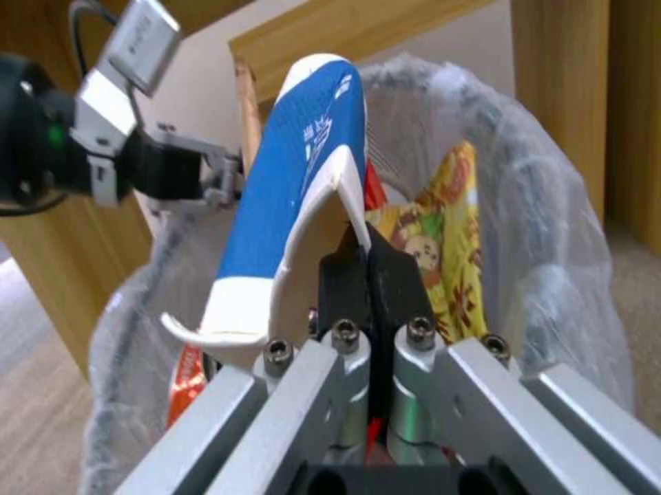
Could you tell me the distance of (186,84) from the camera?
1.257 m

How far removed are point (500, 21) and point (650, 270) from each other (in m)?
0.754

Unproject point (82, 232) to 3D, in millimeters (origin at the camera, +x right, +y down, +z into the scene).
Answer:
(-707, -26, 937)

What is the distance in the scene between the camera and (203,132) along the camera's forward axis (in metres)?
1.310

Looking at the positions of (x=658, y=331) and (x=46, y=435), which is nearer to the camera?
(x=658, y=331)

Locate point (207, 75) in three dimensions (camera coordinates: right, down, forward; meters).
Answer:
(-0.461, -0.474, 1.235)

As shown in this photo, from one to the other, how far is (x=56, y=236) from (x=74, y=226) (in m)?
0.053

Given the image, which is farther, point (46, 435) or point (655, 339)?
point (46, 435)

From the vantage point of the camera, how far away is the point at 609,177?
66.5cm

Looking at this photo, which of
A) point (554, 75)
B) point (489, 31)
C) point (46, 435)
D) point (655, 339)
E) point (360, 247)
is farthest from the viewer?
point (489, 31)

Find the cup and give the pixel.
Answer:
[303,178]

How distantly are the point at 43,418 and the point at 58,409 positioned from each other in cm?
3.8

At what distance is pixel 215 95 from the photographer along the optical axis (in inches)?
49.62

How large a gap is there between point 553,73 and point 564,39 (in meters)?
0.069

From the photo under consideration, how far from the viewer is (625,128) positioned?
0.595 m

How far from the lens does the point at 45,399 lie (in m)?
0.949

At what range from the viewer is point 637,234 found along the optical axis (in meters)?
0.615

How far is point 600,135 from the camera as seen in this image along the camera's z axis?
0.546 metres
